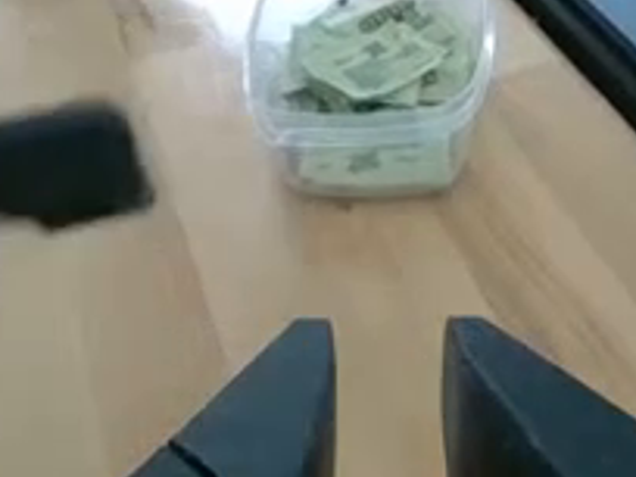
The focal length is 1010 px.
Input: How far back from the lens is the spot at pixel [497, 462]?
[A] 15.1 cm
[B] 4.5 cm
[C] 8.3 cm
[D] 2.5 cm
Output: [C]
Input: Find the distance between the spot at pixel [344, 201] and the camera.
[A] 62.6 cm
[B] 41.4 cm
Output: [B]
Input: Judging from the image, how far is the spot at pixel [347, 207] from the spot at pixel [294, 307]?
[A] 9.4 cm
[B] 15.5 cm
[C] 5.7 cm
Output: [C]
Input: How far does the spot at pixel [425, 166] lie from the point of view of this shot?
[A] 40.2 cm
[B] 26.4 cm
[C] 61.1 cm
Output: [A]
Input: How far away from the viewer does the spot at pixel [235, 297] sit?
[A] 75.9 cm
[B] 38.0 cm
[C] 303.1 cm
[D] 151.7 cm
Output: [B]
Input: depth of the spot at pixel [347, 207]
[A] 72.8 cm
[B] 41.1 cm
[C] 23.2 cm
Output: [B]
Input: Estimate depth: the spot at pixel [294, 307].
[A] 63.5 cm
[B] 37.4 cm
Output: [B]
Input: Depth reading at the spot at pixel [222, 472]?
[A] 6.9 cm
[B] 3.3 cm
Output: [A]
